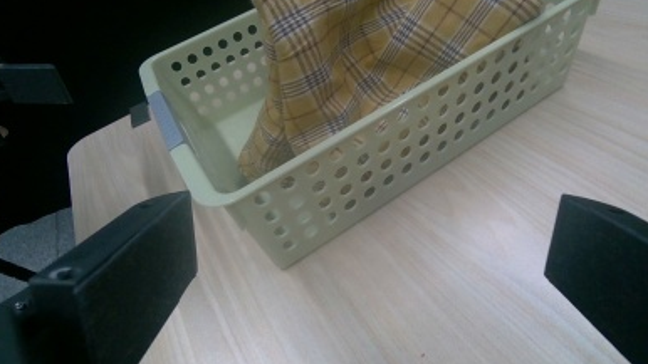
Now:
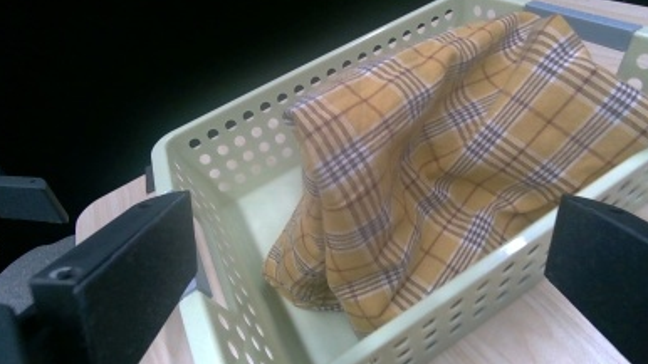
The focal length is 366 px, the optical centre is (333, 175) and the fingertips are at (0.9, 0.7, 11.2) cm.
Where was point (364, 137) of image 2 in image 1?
[306, 7]
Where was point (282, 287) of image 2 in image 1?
[254, 167]
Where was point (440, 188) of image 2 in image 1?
[376, 74]
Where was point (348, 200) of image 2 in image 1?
[295, 50]
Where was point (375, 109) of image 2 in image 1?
out of view
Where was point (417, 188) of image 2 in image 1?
[356, 71]
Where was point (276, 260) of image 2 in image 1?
[248, 148]
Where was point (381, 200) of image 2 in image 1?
[322, 59]
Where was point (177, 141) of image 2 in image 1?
[161, 63]
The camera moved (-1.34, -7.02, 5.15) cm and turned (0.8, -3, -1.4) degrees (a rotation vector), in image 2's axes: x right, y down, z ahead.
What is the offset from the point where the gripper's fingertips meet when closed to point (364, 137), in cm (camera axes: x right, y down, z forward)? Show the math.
In image 1: (306, 7)
Lens distortion: small
Without the rotation = (306, 7) rotated by (-0.8, 3, 1.4) degrees = (329, 13)
Shift in y = 13 − 137 = -124 px
Pixels from centre = 13 − 175 = -162 px
Depth = (focal length × move down − pixels from centre × move ahead) ÷ shift = (366 × (-7.02) − (-162) × 5.15) ÷ (-124) = (-2569.32 − (-834.3)) ÷ (-124) = -1735.02 ÷ (-124) = 14.0 cm
Right of the camera = (x − centre x) × depth ÷ focal length = (364 − 333) × 14.0 ÷ 366 = 1.2 cm
Down from the camera = (y − centre y) × depth ÷ focal length = (137 − 175) × 14.0 ÷ 366 = -1.5 cm
From the fingertips = (right, down, depth) − fingertips = (1.2, -1.5, 14.0) − (0.9, 0.7, 11.2) = (0.3, -2.2, 2.8) cm
Between the fingers? no
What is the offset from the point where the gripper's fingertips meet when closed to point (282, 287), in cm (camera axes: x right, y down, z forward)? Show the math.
In image 1: (254, 167)
Lens distortion: small
Without the rotation = (254, 167) rotated by (-0.8, 3, 1.4) degrees = (274, 170)
Shift in y = 170 − 287 = -117 px
Pixels from centre = 170 − 175 = -5 px
Depth = (focal length × move down − pixels from centre × move ahead) ÷ shift = (366 × (-7.02) − (-5) × 5.15) ÷ (-117) = (-2569.32 − (-25.75)) ÷ (-117) = -2543.57 ÷ (-117) = 21.7 cm
Right of the camera = (x − centre x) × depth ÷ focal length = (282 − 333) × 21.7 ÷ 366 = -3.0 cm
Down from the camera = (y − centre y) × depth ÷ focal length = (287 − 175) × 21.7 ÷ 366 = 6.6 cm
From the fingertips = (right, down, depth) − fingertips = (-3.0, 6.6, 21.7) − (0.9, 0.7, 11.2) = (-3.9, 5.9, 10.5) cm
Between the fingers? no
